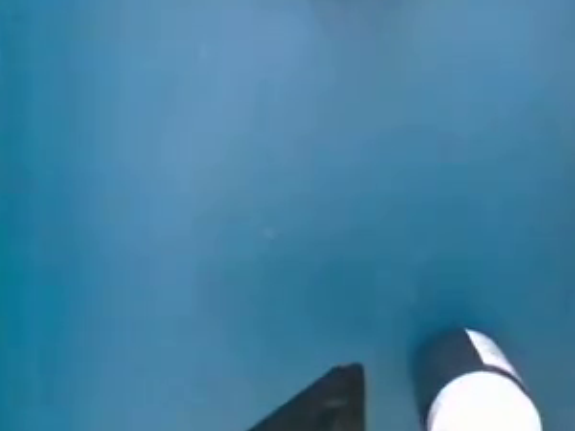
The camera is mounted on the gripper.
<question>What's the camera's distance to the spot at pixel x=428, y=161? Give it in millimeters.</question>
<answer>Somewhere near 112 millimeters.</answer>
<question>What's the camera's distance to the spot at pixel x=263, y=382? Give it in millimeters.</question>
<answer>Somewhere near 121 millimeters.</answer>
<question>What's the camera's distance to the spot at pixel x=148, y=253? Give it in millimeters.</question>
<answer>Somewhere near 122 millimeters.</answer>
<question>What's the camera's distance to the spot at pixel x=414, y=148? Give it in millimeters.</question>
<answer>Somewhere near 112 millimeters.</answer>
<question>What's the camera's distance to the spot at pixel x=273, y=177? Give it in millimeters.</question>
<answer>Somewhere near 116 millimeters.</answer>
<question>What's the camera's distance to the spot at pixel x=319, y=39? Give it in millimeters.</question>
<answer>Somewhere near 113 millimeters.</answer>
